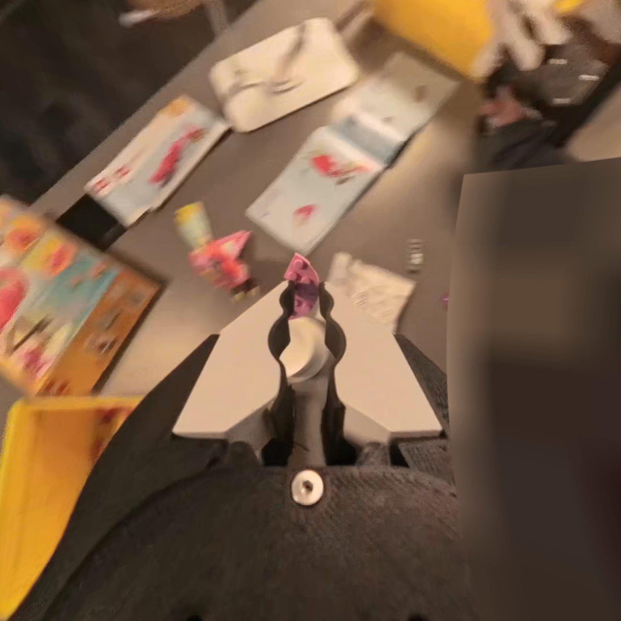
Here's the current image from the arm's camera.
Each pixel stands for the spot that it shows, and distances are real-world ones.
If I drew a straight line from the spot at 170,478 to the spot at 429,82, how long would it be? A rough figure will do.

61 centimetres

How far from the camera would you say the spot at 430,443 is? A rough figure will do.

6 centimetres

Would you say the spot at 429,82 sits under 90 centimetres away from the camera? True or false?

True

